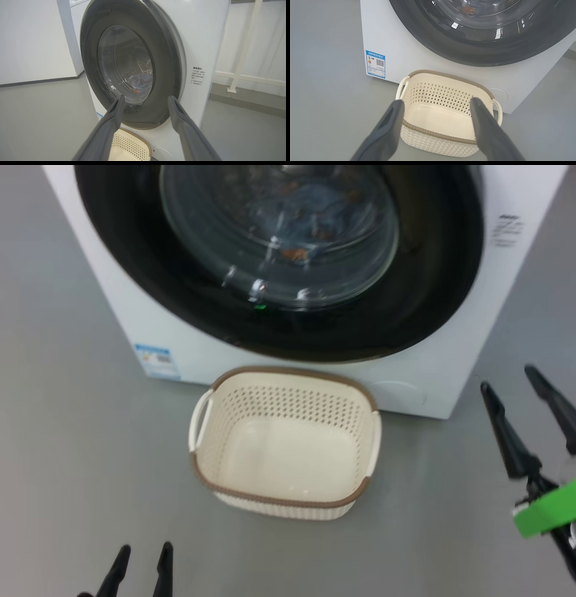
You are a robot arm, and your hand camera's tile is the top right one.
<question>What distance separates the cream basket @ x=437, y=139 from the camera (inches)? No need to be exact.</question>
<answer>Close to 16 in.</answer>
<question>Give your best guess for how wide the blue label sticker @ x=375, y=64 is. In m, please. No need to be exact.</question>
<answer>Somewhere near 0.07 m.</answer>
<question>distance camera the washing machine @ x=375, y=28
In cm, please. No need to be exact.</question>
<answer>Depth: 49 cm.</answer>
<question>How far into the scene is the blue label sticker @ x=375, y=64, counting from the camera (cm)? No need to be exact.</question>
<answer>The depth is 58 cm.</answer>
